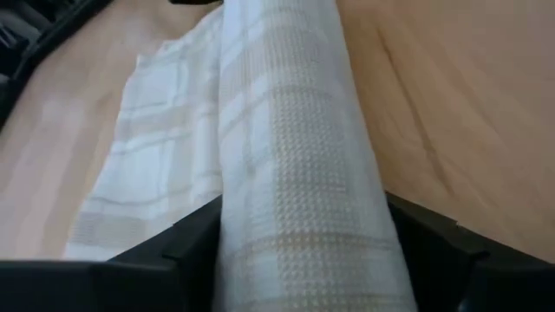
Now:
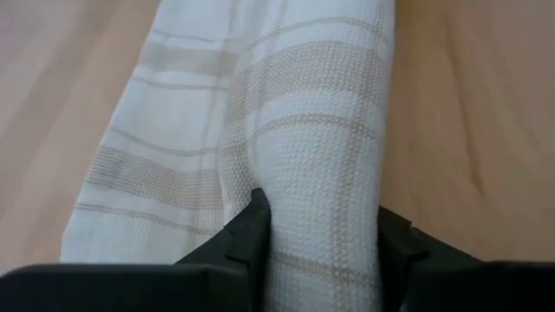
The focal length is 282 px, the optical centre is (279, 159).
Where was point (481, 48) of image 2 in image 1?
[415, 38]
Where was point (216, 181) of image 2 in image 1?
hidden
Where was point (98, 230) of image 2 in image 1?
out of view
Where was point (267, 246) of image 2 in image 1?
on the gripper
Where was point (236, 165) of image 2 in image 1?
hidden
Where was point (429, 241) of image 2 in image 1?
on the gripper
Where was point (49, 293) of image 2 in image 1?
on the gripper
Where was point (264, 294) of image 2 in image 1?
on the gripper
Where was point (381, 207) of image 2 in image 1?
on the gripper
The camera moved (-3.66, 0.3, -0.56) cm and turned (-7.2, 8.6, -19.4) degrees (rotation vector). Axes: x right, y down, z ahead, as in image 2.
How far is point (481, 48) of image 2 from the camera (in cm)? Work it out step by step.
Same point in image 1: (415, 38)
Lens distortion: small
With the camera's turn undone = (415, 38) rotated by (7.2, -8.6, 19.4) degrees = (409, 50)
Disparity in x = 409 - 481 = -72 px
Pixels from centre = 409 - 279 = 130 px
Depth = (focal length * move right - pixels from centre * move ahead) / disparity = (282 * (-3.66) - 130 * (-0.56)) / (-72) = (-1032.12 - (-72.8)) / (-72) = -959.32 / (-72) = 13.3 cm
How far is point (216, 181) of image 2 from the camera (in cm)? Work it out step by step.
Same point in image 1: hidden, so can't triangulate
Depth by eye: about 13.5 cm
